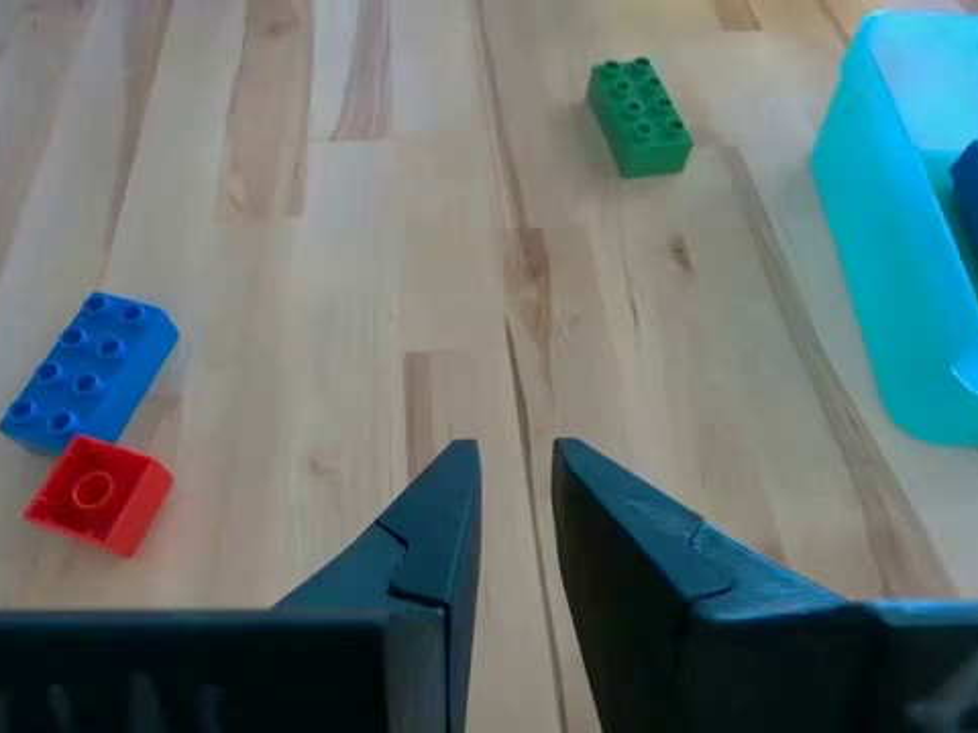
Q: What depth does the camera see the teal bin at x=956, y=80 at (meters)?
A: ~0.305 m
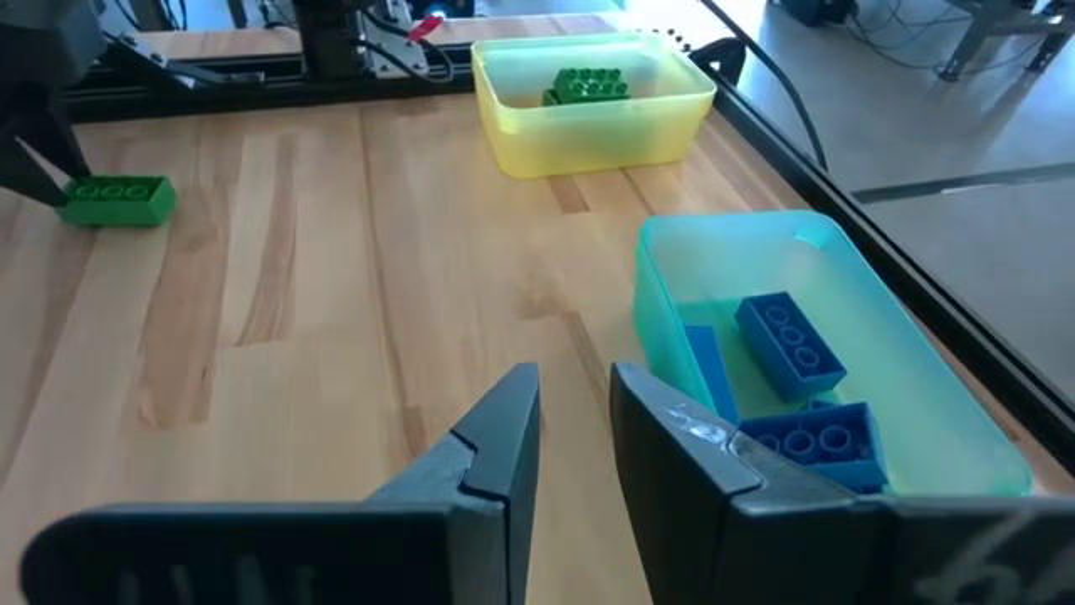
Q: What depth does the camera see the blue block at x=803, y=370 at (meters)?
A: ~0.308 m
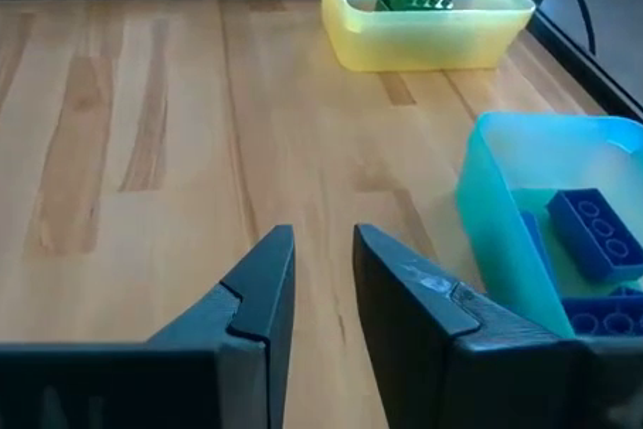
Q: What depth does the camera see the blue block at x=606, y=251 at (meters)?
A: ~0.292 m
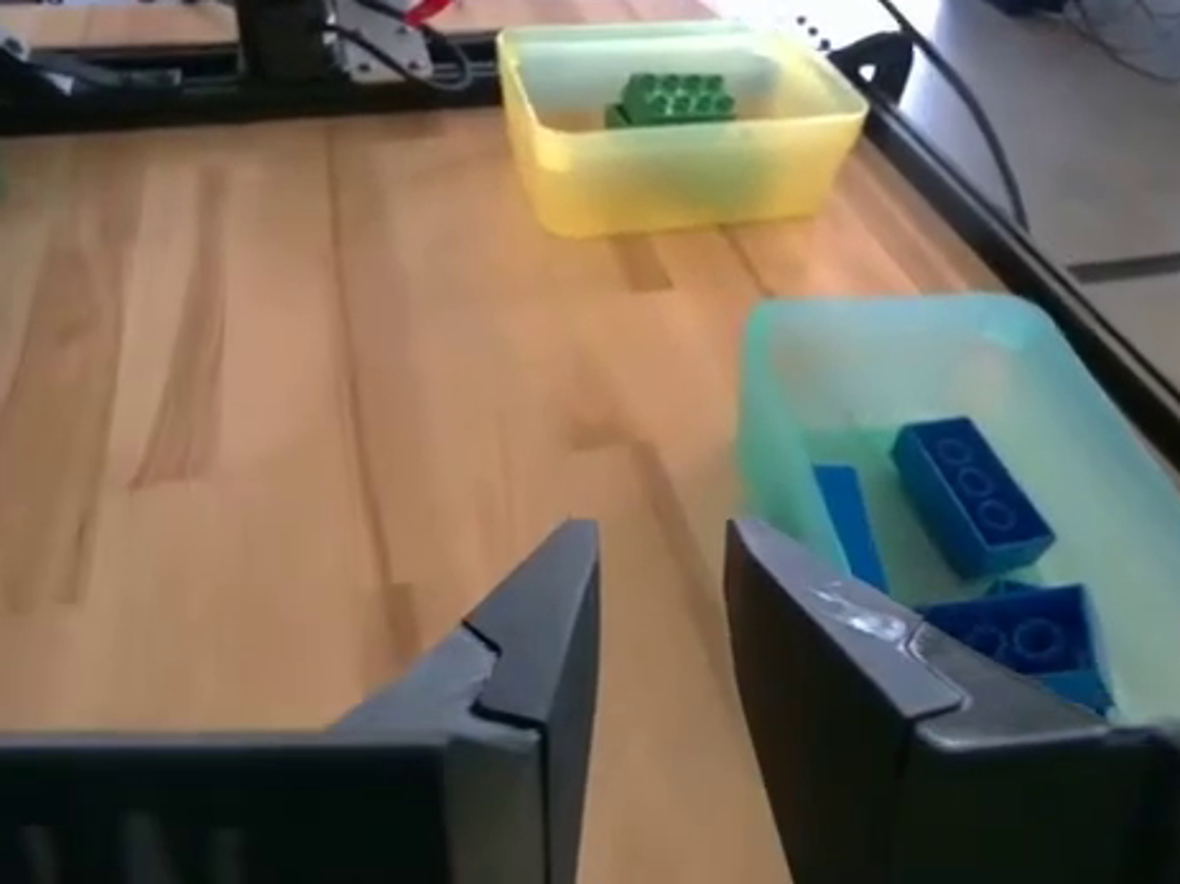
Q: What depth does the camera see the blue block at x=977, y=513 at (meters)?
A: ~0.316 m
